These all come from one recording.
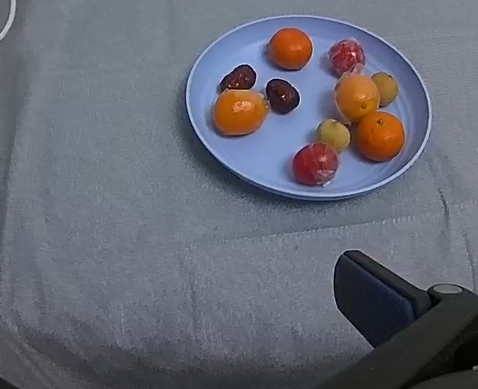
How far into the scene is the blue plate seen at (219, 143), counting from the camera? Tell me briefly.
Roughly 15.9 inches from the viewpoint.

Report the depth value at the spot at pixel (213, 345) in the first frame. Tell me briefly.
I'd estimate 13.1 inches.

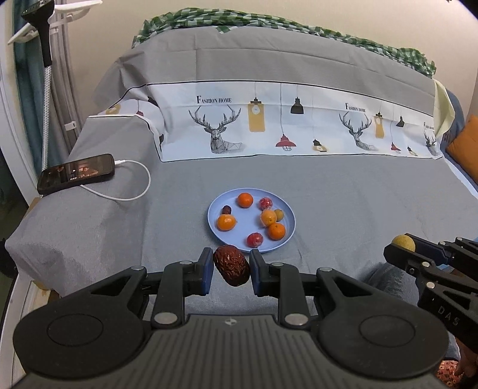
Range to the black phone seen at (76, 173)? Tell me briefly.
About 13.3 inches from the camera.

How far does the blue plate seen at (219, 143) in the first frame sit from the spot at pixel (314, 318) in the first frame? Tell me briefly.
Somewhere around 6.0 inches.

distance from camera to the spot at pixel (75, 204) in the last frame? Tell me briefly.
Around 11.9 inches.

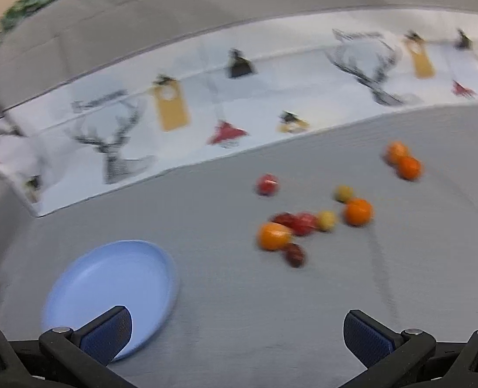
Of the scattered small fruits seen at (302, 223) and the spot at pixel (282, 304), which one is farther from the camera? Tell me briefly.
The scattered small fruits seen at (302, 223).

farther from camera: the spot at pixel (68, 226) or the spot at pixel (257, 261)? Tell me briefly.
That would be the spot at pixel (68, 226).

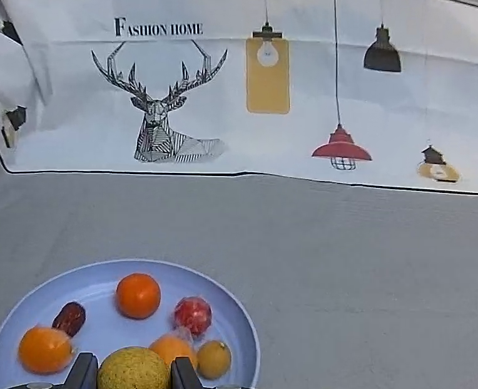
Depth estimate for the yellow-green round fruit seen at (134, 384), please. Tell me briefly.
Looks like 4.6 inches.

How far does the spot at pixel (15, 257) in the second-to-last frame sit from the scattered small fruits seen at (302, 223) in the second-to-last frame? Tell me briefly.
I'd say 20.5 inches.

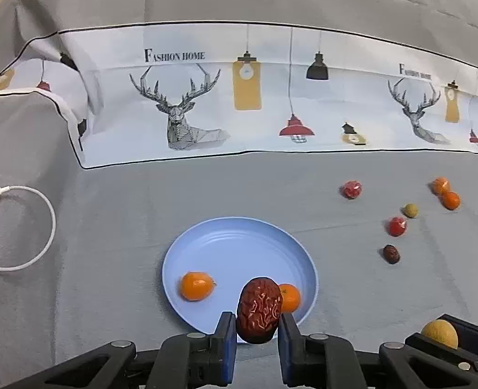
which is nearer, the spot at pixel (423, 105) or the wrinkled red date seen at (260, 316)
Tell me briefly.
The wrinkled red date seen at (260, 316) is in front.

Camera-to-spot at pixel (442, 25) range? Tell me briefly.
Roughly 29.3 inches from the viewpoint.

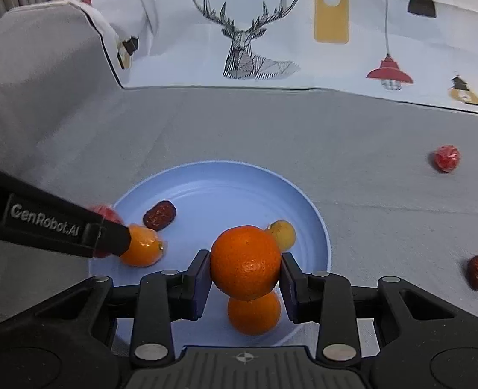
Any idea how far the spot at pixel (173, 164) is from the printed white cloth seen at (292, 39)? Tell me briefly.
I'd say 12.3 inches.

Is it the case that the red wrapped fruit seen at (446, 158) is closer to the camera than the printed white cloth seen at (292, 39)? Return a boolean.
True

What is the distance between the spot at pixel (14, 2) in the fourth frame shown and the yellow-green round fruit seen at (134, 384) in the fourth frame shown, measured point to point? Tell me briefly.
approx 26.3 inches

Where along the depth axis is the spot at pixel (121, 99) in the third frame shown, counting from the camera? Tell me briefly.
The depth is 27.0 inches.

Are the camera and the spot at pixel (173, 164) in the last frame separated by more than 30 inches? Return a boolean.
False

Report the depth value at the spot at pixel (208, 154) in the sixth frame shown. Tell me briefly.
I'd estimate 14.5 inches.

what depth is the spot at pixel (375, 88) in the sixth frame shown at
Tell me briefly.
Roughly 17.4 inches from the viewpoint.

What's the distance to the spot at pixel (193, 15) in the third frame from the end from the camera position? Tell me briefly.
It's about 25.2 inches away.

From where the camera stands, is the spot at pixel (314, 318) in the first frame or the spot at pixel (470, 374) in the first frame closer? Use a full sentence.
I'd say the spot at pixel (470, 374) in the first frame.

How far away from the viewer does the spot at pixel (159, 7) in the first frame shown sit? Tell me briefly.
It's 20.2 inches away.

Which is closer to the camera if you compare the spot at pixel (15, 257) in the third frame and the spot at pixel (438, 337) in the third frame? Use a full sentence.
It looks like the spot at pixel (438, 337) in the third frame is nearer.

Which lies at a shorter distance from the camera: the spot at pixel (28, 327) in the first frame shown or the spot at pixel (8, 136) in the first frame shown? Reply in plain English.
The spot at pixel (28, 327) in the first frame shown, it seems.

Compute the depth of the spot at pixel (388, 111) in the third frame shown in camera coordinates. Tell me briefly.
It's roughly 25.4 inches from the lens.

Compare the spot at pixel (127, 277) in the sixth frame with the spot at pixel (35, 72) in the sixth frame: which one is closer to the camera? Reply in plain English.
Going with the spot at pixel (127, 277) in the sixth frame.

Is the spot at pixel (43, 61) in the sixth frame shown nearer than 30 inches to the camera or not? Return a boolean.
True

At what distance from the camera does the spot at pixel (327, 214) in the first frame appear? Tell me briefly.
Around 14.8 inches.

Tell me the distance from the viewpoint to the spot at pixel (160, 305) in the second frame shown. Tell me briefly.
The depth is 2.6 inches.

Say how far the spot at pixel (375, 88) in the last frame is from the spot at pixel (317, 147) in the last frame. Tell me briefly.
About 7.0 inches.

